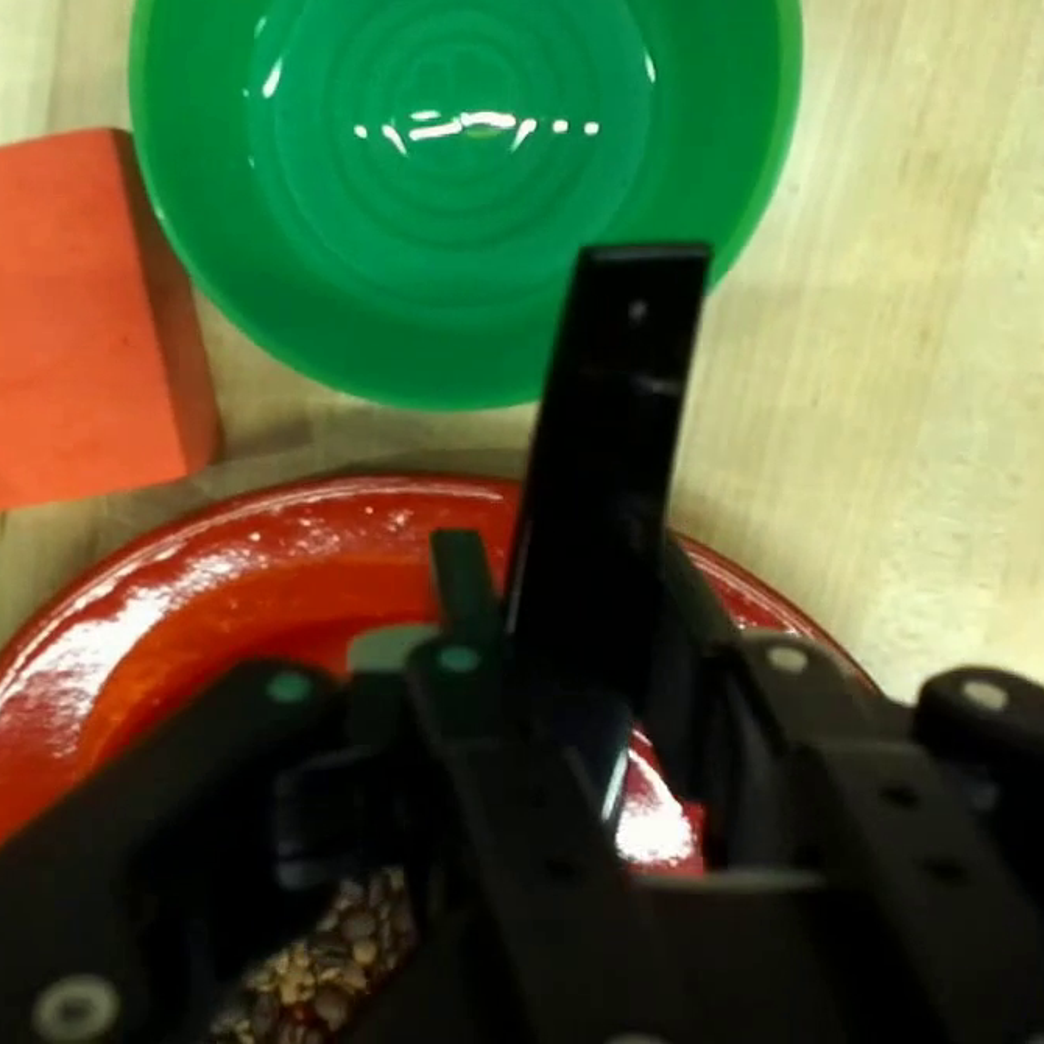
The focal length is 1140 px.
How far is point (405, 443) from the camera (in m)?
0.276
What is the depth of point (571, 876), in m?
0.085
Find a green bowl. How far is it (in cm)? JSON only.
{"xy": [447, 98], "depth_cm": 24.8}
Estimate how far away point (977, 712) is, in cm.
11.7
